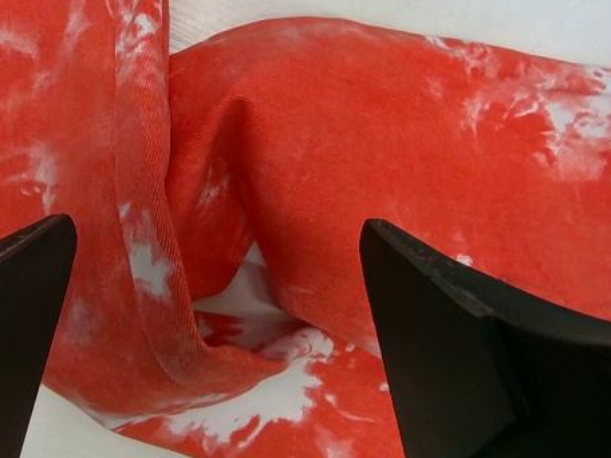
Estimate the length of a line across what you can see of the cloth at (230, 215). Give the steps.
True size ≈ 20.7 cm
Endpoints: (151, 442), (300, 17)
Size in pixels = √((300 - 151)² + (442 - 17)²) = 450 px
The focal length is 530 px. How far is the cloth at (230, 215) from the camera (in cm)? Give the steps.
Distance from the camera = focal length × true size / size in pixels = 530 × 20.7 / 450 = 24.4 cm
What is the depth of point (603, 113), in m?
0.290
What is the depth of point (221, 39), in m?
0.231
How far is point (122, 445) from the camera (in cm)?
25.2
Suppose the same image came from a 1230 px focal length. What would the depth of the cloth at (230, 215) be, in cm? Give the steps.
Distance from the camera = focal length × true size / size in pixels = 1230 × 20.7 / 450 = 56.6 cm
